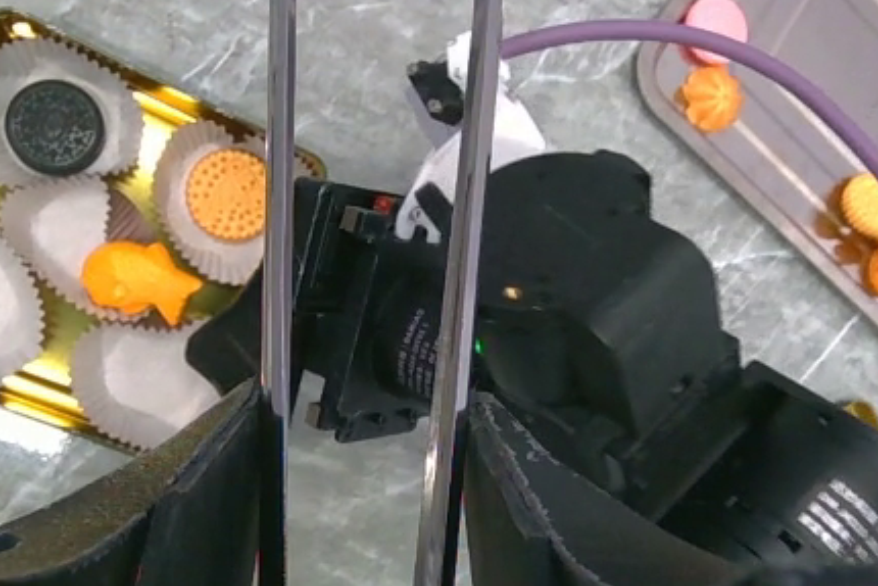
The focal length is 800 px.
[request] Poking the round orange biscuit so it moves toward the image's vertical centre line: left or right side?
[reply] left
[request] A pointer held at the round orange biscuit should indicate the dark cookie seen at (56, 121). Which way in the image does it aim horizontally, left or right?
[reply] left
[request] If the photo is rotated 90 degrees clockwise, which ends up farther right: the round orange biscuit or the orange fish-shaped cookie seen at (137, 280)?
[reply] the round orange biscuit
